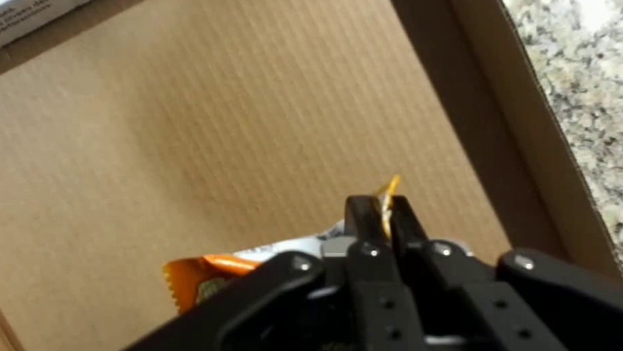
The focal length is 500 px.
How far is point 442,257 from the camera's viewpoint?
12.7 centimetres

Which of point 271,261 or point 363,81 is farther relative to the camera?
point 363,81

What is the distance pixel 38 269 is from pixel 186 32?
0.524ft

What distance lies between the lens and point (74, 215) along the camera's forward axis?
0.914 feet

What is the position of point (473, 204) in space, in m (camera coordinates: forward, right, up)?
(0.300, 0.097, -0.018)

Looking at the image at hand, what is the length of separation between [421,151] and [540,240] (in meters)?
0.092

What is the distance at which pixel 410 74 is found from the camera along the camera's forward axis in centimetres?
29.1

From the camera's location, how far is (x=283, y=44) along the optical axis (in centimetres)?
28.3

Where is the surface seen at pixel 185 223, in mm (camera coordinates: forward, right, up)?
(285, -73, -28)

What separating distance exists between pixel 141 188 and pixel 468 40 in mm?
207

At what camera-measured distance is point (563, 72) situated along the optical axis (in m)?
0.300

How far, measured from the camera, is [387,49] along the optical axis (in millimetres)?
289

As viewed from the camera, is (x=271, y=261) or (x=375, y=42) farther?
(x=375, y=42)

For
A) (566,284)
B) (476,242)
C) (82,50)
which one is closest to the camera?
(566,284)

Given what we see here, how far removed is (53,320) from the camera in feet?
0.925

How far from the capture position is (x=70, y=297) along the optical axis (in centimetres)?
28.2

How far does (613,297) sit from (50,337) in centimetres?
28.6
